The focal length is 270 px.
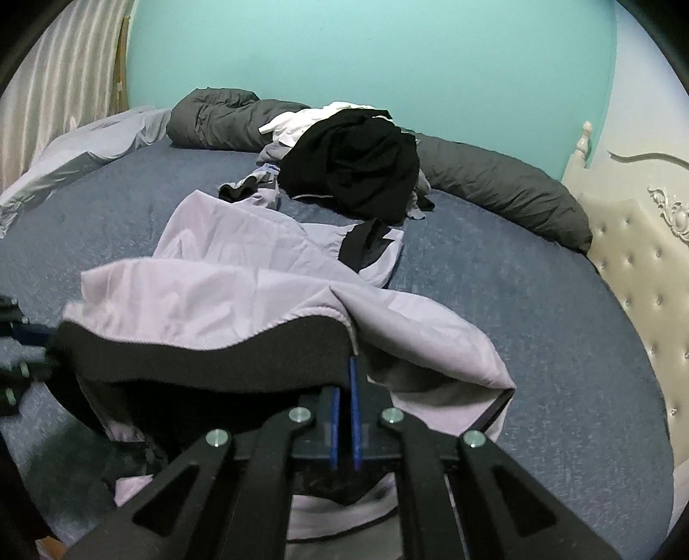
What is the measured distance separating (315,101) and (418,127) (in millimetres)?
494

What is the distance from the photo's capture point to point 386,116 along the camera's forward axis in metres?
0.725

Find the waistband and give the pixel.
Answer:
[193,369]

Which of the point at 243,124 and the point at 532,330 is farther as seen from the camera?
the point at 243,124

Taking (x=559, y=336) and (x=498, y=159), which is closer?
(x=559, y=336)

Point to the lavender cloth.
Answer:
(215, 293)

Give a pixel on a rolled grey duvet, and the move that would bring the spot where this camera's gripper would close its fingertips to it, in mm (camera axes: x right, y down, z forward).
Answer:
(495, 180), offset (526, -433, 621)

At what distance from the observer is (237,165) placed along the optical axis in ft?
2.443

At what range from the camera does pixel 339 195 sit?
22.95 inches

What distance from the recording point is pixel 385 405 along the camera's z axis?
0.087 m

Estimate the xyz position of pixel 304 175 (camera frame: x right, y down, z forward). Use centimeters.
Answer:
(-9.6, -29.0, 59.4)

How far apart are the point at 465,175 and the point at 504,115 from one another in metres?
0.531

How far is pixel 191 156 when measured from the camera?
77.4cm

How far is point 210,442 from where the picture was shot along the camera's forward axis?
6.2cm

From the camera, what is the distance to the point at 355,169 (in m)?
0.581

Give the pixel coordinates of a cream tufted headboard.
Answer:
(637, 258)

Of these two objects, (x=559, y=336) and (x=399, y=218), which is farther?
(x=399, y=218)

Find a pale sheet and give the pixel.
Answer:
[85,142]

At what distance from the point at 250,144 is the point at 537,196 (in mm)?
1055

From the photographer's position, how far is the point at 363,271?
0.455 metres

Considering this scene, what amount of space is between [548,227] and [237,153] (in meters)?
1.190

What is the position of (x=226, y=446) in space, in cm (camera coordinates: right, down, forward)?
(-3.4, 4.4, 6.2)
